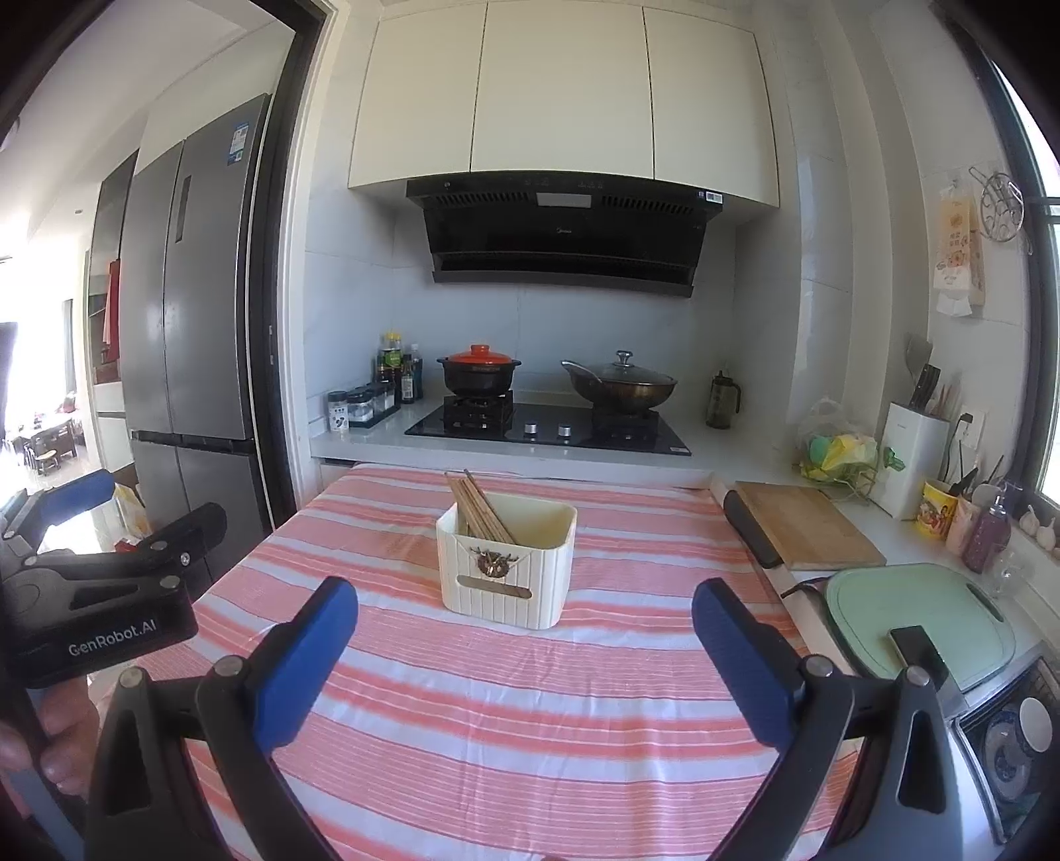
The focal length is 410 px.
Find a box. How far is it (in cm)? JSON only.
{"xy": [513, 584], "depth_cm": 46.4}
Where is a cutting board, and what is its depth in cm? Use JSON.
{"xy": [800, 521], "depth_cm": 59.6}
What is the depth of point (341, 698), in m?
0.347
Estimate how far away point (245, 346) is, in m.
0.850
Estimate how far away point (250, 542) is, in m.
1.061
